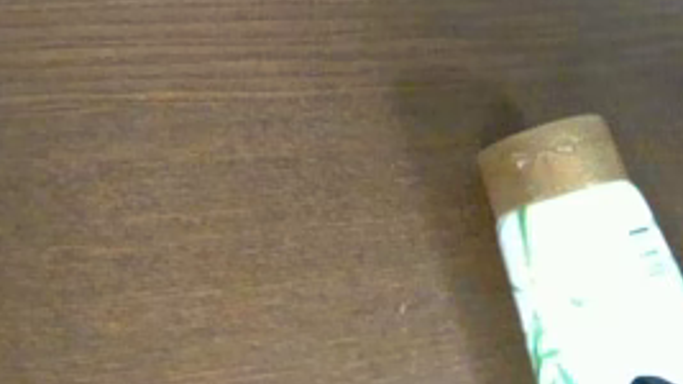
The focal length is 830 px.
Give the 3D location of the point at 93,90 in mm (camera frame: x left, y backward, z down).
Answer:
(99, -319, -40)

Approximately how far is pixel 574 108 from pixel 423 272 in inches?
4.02

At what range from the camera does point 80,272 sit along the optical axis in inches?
11.70

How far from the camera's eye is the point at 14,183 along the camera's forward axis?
0.986 feet

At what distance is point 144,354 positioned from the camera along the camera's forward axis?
0.967 ft

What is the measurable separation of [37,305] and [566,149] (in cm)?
19.8

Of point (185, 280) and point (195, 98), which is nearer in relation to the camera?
point (185, 280)

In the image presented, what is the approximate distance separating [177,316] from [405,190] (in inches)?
4.05

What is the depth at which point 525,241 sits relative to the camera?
0.30 m

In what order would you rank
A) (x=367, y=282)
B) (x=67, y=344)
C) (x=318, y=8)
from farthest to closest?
(x=318, y=8), (x=367, y=282), (x=67, y=344)

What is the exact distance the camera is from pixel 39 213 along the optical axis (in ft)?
0.98

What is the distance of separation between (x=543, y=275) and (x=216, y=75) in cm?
14.5

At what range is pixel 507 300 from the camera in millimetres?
335

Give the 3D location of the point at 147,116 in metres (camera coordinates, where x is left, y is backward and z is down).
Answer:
(0.077, -0.321, -0.030)

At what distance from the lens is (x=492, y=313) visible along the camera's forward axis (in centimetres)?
33.1

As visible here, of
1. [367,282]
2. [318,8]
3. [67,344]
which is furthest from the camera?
[318,8]

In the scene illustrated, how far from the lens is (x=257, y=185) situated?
1.063ft

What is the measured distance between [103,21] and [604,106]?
215 mm

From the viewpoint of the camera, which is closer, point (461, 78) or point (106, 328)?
point (106, 328)

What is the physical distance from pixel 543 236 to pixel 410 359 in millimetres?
67

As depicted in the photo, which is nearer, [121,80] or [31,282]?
[31,282]

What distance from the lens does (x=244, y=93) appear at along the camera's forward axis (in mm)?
334

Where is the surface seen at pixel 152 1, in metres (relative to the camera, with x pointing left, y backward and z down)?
(0.080, -0.337, -0.080)
